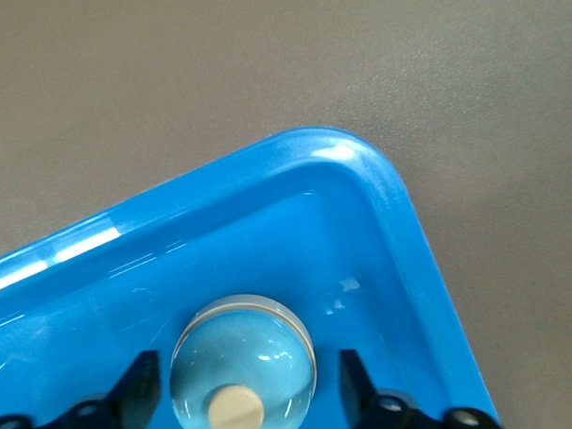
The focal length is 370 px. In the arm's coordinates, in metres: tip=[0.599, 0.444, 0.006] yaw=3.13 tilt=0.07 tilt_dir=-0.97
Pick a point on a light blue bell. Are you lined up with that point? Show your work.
Light blue bell: at (251, 331)
Where the gripper would land: (248, 361)
Error right in the image ≈ 0.005 m
Error up in the image ≈ 0.022 m
Image right, in the arm's axes = (cos(yaw), sin(yaw)) = (cos(3.13), sin(3.13)) = (-1.000, 0.012)
Image up, in the arm's axes = (-sin(yaw), cos(yaw)) = (-0.012, -1.000)
Move = error right × image right + error up × image up = 0.005 × (-1.000, 0.012) + 0.022 × (-0.012, -1.000) = (-0.005, -0.022) m
Goal = tip + move = (0.599, 0.444) + (-0.005, -0.022) = (0.594, 0.422) m
Distance to move = √((-0.005)² + (-0.022)²) = 0.023 m
Lined up (within 0.02 m)? 0.023 ≥ 0.02, so no
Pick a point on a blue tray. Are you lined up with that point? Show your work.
Blue tray: at (393, 217)
Where the gripper would land: (248, 361)
Error right in the image ≈ 0.058 m
Error up in the image ≈ 0.065 m
Image right, in the arm's axes = (cos(yaw), sin(yaw)) = (cos(3.13), sin(3.13)) = (-1.000, 0.012)
Image up, in the arm's axes = (-sin(yaw), cos(yaw)) = (-0.012, -1.000)
Move = error right × image right + error up × image up = 0.058 × (-1.000, 0.012) + 0.065 × (-0.012, -1.000) = (-0.059, -0.064) m
Goal = tip + move = (0.599, 0.444) + (-0.059, -0.064) = (0.540, 0.380) m
Distance to move = √((-0.059)² + (-0.064)²) = 0.087 m
Lined up (within 0.02 m)? 0.087 ≥ 0.02, so no
